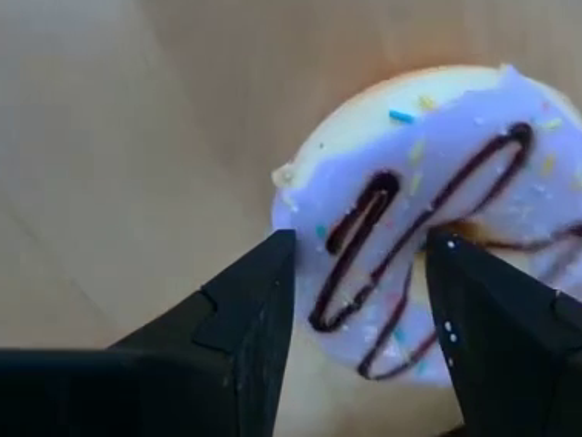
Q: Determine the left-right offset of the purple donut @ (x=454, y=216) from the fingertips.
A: 19 mm right.
